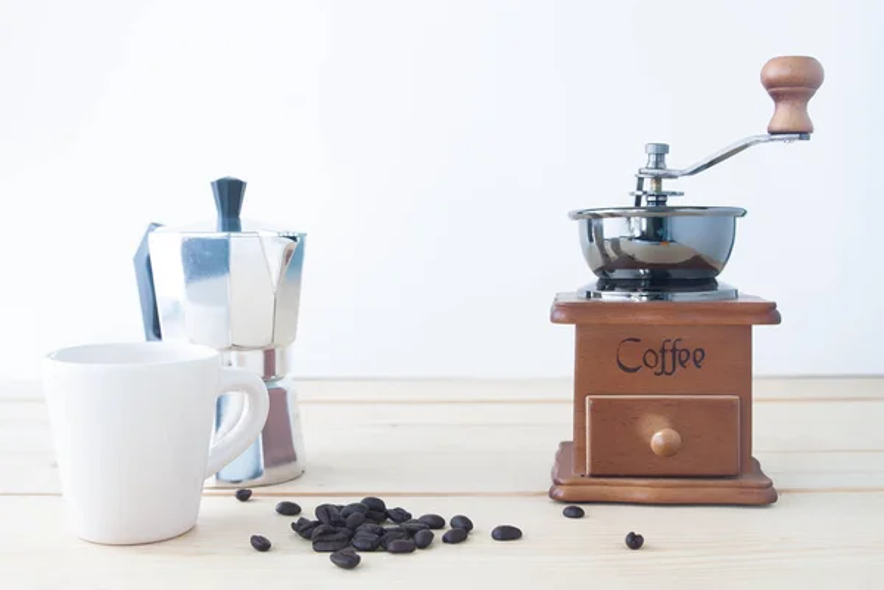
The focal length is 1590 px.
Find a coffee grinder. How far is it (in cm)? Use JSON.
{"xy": [669, 335], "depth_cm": 76.2}
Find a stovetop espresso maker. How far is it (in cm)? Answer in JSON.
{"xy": [232, 319], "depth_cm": 78.9}
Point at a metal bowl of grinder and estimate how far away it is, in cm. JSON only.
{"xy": [657, 241], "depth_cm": 75.4}
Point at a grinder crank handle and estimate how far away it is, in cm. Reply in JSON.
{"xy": [783, 123], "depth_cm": 75.4}
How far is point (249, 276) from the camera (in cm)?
79.1
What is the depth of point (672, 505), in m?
0.75
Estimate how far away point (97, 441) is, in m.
0.68
